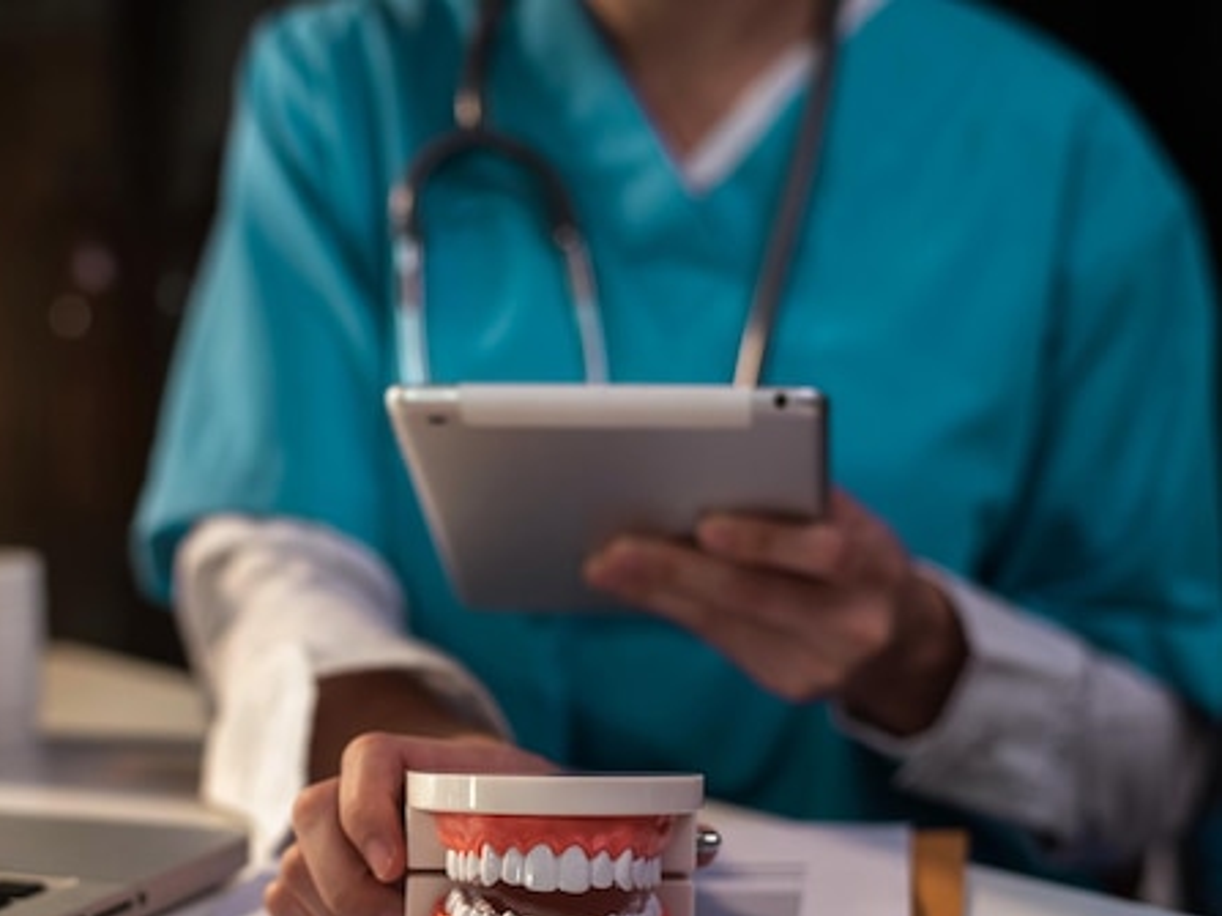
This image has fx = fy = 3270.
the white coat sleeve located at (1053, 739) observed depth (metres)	1.34
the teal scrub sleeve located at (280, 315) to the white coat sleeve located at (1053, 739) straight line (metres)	0.38
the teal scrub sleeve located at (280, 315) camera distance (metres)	1.43
